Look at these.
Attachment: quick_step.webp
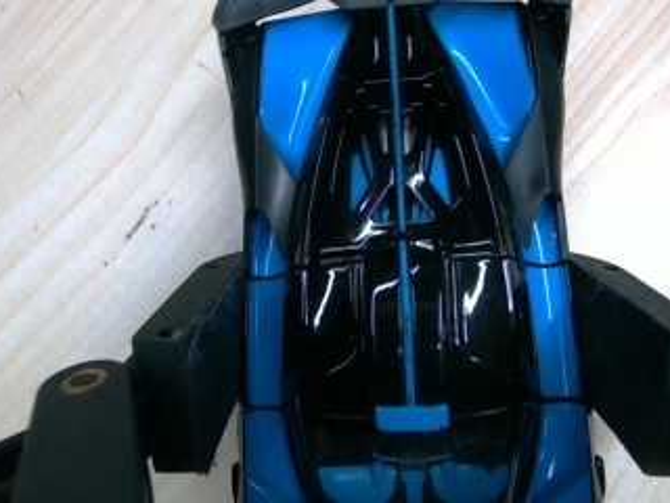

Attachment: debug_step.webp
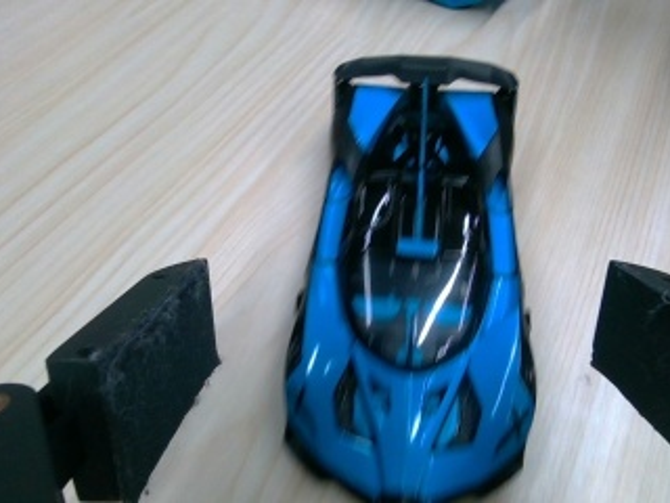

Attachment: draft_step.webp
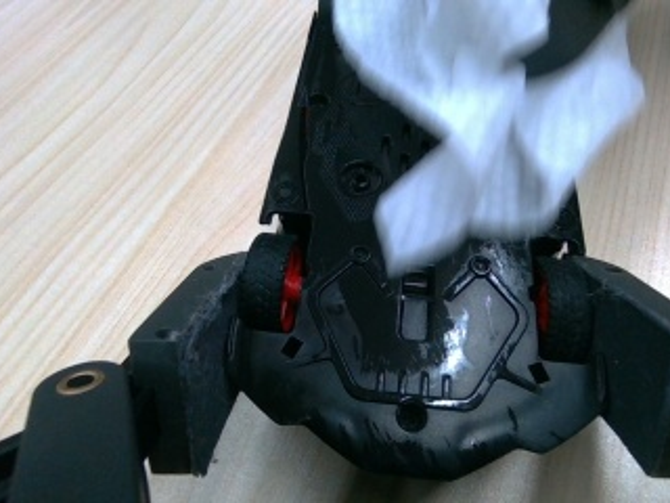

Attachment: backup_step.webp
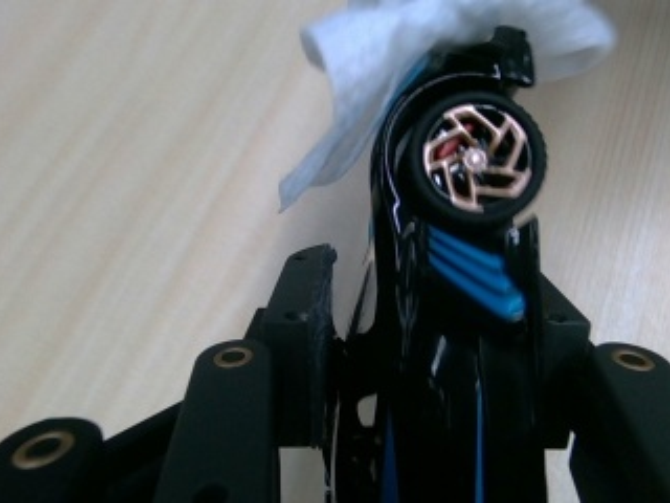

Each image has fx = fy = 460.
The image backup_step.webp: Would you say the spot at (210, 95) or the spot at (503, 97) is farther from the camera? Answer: the spot at (210, 95)
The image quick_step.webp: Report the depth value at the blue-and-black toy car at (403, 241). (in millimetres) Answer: about 73 mm
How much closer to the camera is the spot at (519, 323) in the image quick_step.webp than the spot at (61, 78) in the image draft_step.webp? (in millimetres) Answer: 146 mm
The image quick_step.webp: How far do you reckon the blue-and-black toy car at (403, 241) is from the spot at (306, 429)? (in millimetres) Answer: about 34 mm
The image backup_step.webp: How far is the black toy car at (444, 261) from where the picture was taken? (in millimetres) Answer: about 77 mm
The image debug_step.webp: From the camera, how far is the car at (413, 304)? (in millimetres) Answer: about 130 mm
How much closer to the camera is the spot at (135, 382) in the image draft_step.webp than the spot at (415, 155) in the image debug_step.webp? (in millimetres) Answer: 88 mm
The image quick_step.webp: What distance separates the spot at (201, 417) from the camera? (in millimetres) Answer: about 68 mm
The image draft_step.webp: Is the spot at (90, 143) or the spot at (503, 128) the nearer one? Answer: the spot at (503, 128)
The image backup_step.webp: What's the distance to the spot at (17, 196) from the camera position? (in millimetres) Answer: about 213 mm
